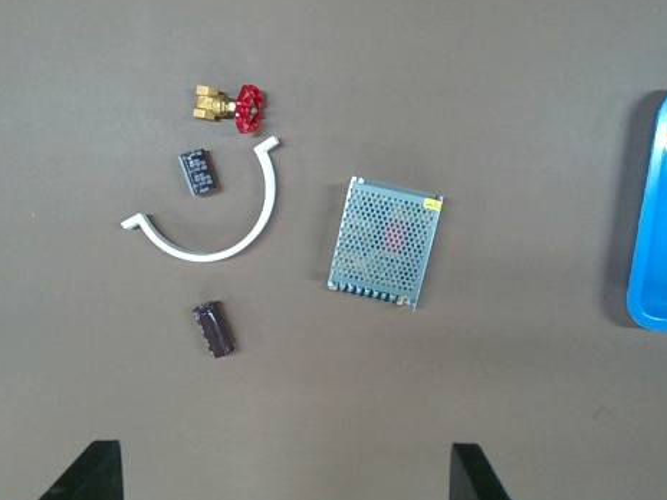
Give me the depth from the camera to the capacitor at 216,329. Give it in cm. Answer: 63
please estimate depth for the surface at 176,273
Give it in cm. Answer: 65
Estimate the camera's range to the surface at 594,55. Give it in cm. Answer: 61
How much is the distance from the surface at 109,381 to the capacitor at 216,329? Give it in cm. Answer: 16
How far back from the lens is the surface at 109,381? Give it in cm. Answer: 66
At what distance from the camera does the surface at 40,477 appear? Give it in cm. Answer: 68
